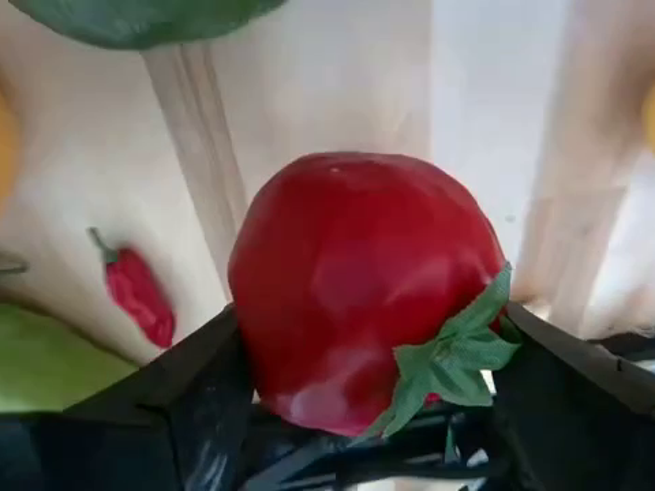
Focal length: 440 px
From the camera, how far is the tomato at pixel (359, 287)? 76 millimetres
Distance of the small red chili at pixel (138, 293) from the lens? 174 millimetres
For the surface at (620, 334) and the surface at (262, 115), whose distance to the camera is larger? the surface at (620, 334)
